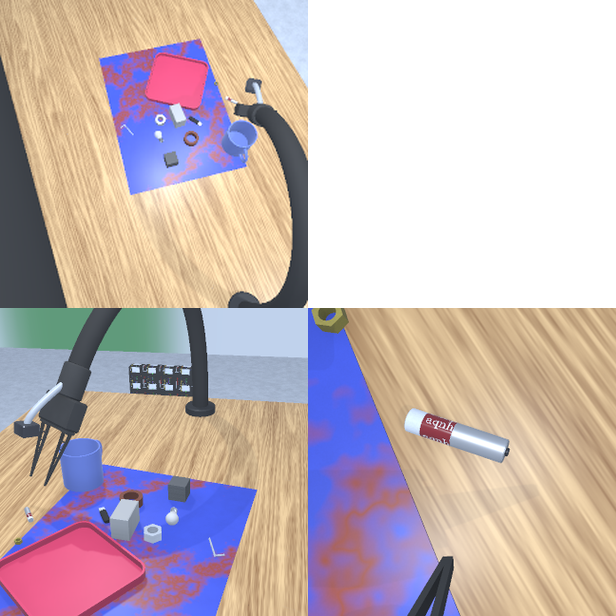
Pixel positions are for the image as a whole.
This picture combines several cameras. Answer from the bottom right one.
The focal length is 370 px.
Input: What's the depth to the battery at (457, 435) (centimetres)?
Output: 15 centimetres, roughly.
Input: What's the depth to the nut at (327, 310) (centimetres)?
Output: 18 centimetres, roughly.
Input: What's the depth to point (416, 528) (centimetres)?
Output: 16 centimetres, roughly.
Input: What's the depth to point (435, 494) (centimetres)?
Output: 16 centimetres, roughly.
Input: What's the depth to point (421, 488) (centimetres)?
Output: 16 centimetres, roughly.
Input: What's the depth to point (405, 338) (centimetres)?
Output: 18 centimetres, roughly.
